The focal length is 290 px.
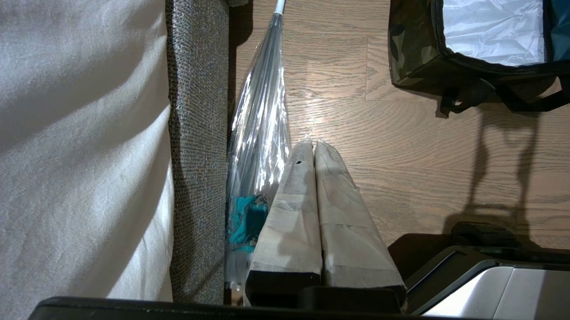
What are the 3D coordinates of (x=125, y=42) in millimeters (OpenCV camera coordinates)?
(-106, -82, 193)

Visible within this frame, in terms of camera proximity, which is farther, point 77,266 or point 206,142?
point 206,142

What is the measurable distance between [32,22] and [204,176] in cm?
23.4

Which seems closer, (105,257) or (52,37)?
(52,37)

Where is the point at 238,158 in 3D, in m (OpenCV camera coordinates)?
(-0.084, -0.010, 0.532)

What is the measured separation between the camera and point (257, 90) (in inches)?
22.24

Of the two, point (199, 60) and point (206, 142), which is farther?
point (206, 142)

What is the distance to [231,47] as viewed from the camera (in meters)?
0.59

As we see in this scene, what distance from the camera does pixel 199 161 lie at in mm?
332

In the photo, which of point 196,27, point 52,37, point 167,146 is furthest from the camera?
point 196,27

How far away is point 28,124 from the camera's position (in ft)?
0.44

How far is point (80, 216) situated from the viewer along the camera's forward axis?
161mm

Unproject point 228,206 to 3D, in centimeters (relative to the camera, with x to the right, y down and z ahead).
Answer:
(-9.8, 7.3, 51.0)

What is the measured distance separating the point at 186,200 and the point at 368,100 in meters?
0.43

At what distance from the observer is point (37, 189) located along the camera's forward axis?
0.456 feet

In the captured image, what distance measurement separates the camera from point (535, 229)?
0.58 meters

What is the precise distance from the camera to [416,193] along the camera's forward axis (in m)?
0.59

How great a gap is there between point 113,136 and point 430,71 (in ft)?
1.56

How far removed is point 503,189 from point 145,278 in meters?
0.66

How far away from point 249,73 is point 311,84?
128 millimetres

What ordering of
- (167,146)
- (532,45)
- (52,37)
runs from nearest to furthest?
1. (52,37)
2. (167,146)
3. (532,45)

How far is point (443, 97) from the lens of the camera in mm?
561

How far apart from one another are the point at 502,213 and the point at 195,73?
24.97 inches
